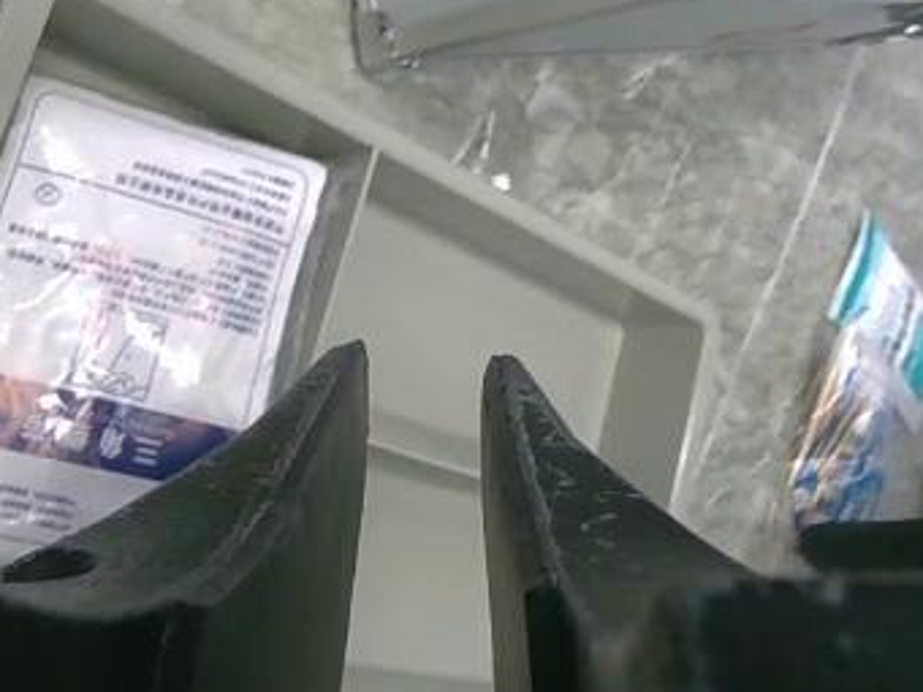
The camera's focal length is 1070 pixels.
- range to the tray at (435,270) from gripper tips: 16 cm
